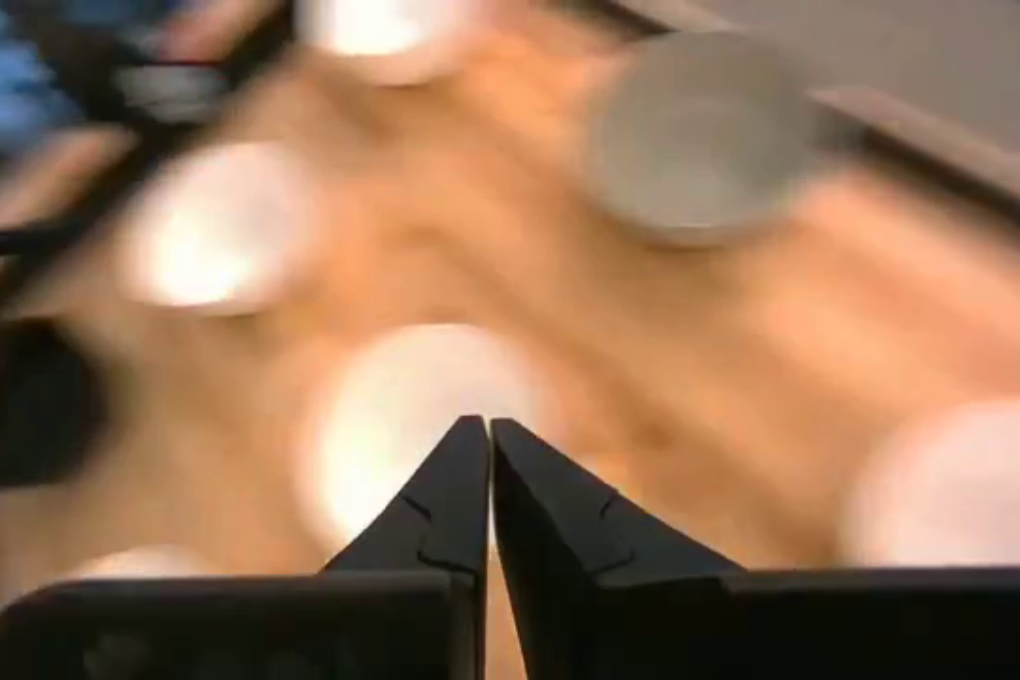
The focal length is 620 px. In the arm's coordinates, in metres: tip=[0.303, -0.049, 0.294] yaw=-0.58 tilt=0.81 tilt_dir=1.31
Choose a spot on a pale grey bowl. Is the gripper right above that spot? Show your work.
Pale grey bowl: pixel (703, 152)
Going straight down, the gripper lands at: (617, 552)
Error right in the image ≈ 0.092 m
Error up in the image ≈ 0.281 m
Image right, in the arm's axes = (cos(yaw), sin(yaw)) = (cos(-0.58), sin(-0.58)) = (0.836, -0.548)
Image up, in the arm's axes = (-sin(yaw), cos(yaw)) = (0.548, 0.836)
Move = error right · image right + error up · image up = 0.092 · (0.836, -0.548) + 0.281 · (0.548, 0.836) = (0.231, 0.184) m
Target = tip + move = (0.303, -0.049) + (0.231, 0.184) = (0.534, 0.135) m
Length of the move = √(0.231² + 0.184²) = 0.295 m
Lined up (within 0.02 m)? 0.295 ≥ 0.02, so no
